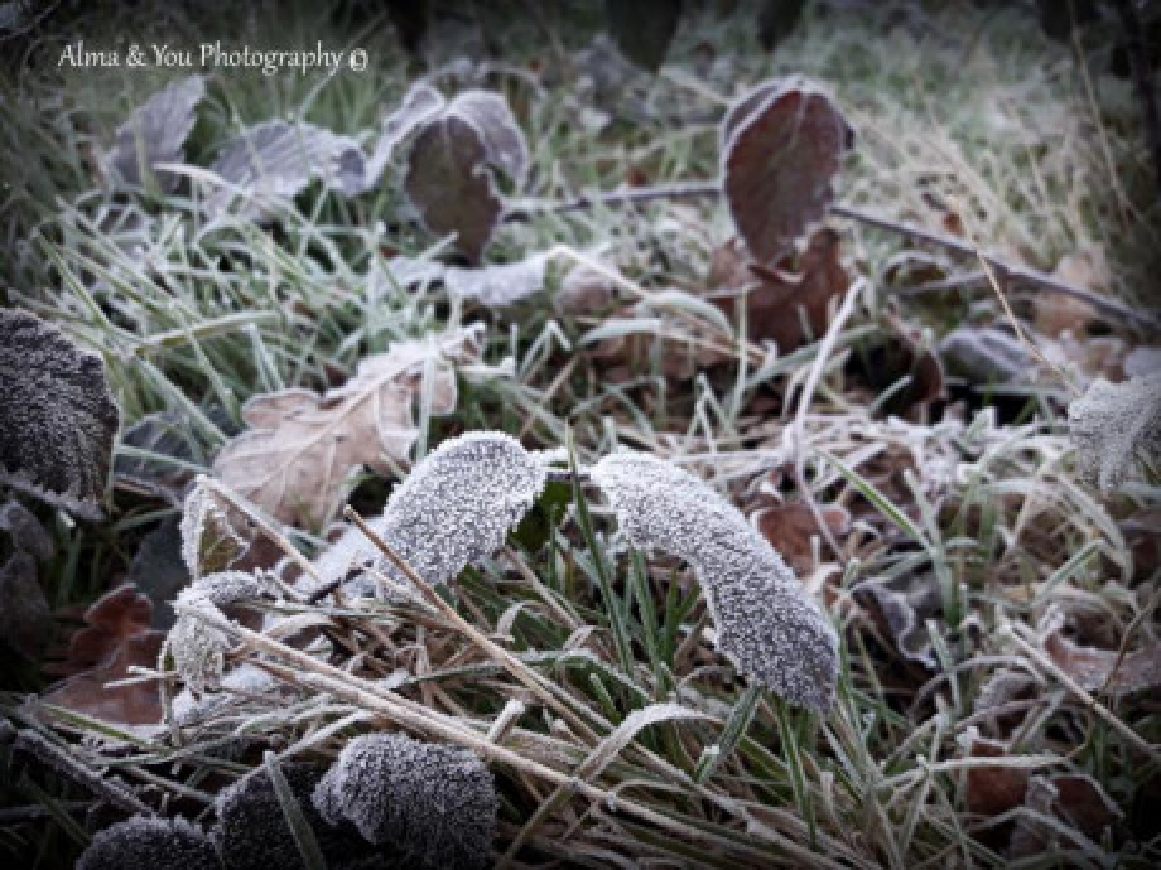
depth excess of pixel [1063, 313] over the brown dead leaf seen at [339, 429]	5 inches
depth excess of pixel [589, 329] over pixel [422, 538]	7 inches
pixel [453, 538] z-depth	13 inches
